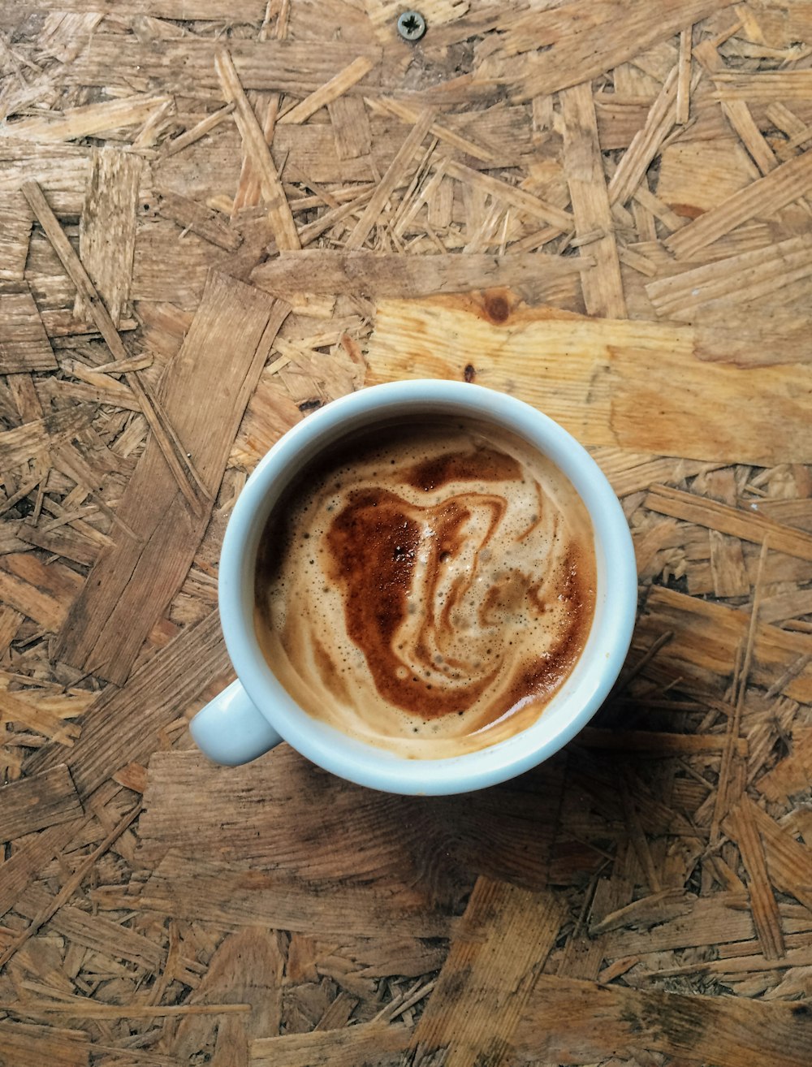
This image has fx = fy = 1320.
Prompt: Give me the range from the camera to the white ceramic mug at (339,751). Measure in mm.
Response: I'd estimate 282 millimeters.

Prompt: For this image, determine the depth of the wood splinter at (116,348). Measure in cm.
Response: Around 32.0 centimeters.

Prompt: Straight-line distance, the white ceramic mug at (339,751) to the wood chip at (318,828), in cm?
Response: 4.5 centimeters or so.

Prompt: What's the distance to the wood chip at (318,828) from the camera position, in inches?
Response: Around 12.6 inches.

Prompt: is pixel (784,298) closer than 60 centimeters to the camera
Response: Yes

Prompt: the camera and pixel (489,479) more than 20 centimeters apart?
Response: Yes

